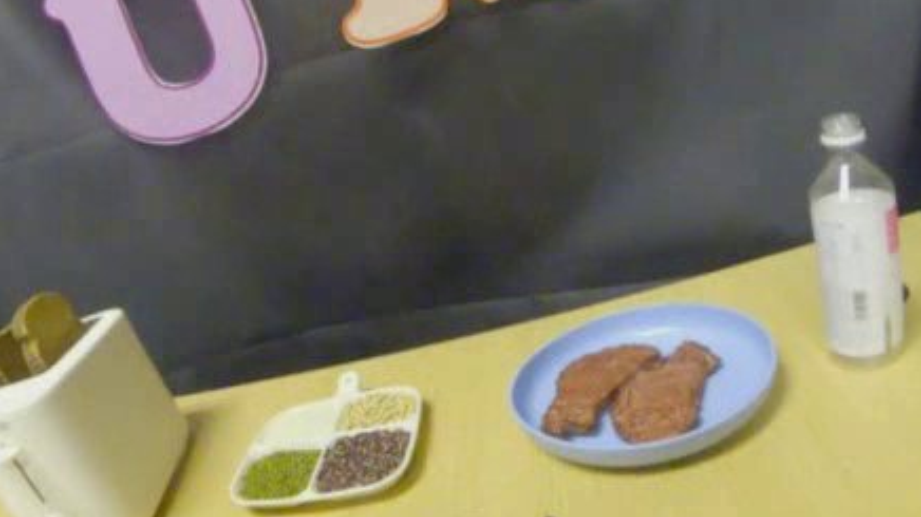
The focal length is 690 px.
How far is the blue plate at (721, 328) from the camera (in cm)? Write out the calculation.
Physical size ≈ 20.3 cm
Edge pixels: (516, 415), (775, 358)
Size in the image = √((775 - 516)² + (415 - 358)²) = 265 px
Distance from the camera = focal length × physical size / size in the image = 690 × 20.3 / 265 = 52.9 cm
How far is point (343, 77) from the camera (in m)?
0.774
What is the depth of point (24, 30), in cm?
73.8
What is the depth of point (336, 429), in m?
0.565
